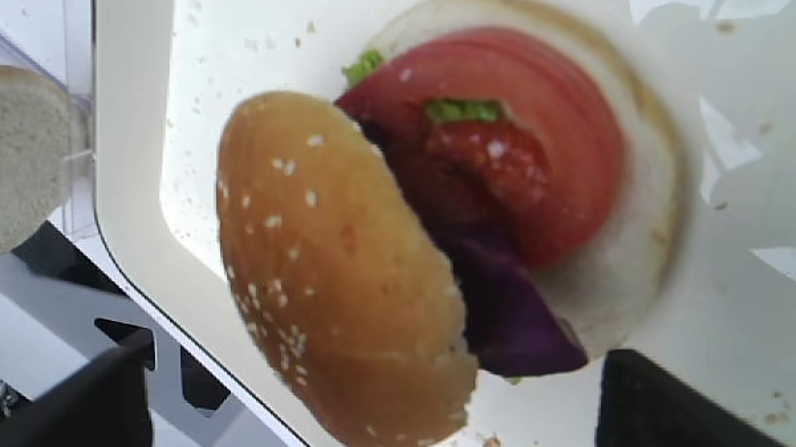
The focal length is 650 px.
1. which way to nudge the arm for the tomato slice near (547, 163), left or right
The tomato slice near (547, 163)? right.
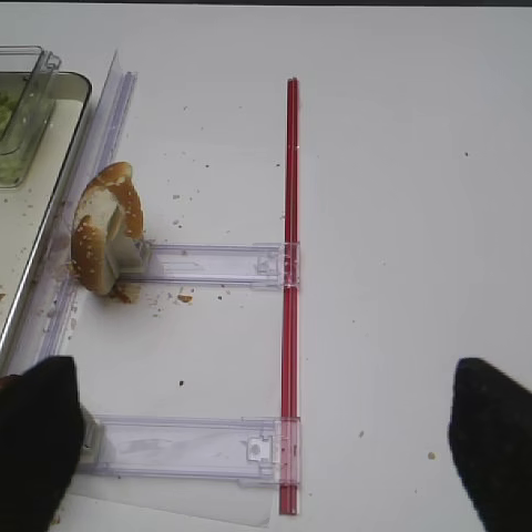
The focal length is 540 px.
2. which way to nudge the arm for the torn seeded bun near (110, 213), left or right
The torn seeded bun near (110, 213)? left.
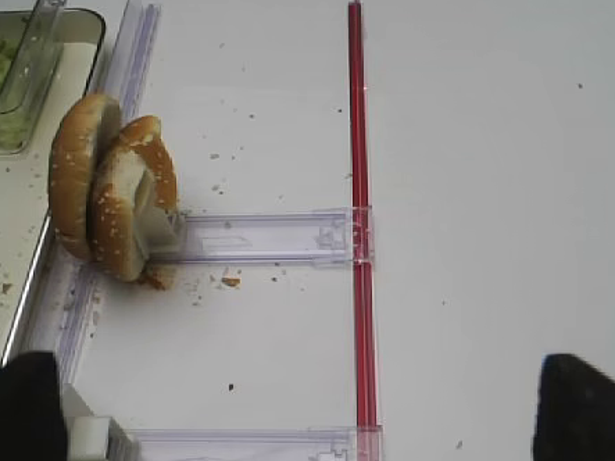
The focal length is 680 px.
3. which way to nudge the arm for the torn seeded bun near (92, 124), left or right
The torn seeded bun near (92, 124)? left.
